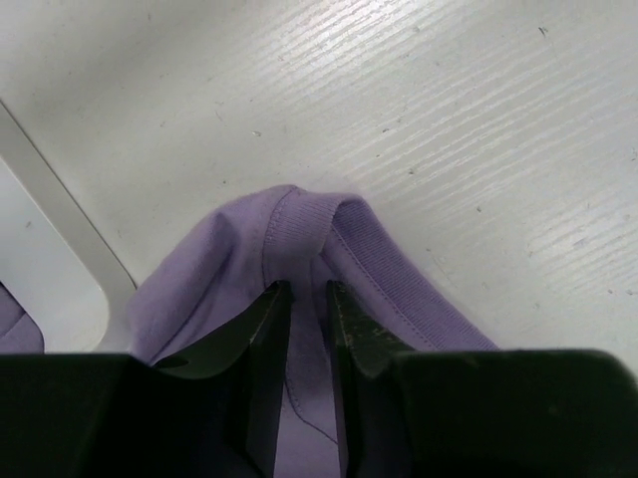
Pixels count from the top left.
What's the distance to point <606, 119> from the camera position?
0.131 m
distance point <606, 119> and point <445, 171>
0.056 m
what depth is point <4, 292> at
0.134 m
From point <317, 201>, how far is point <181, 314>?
0.065 m
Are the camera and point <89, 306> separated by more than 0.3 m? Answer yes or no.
no
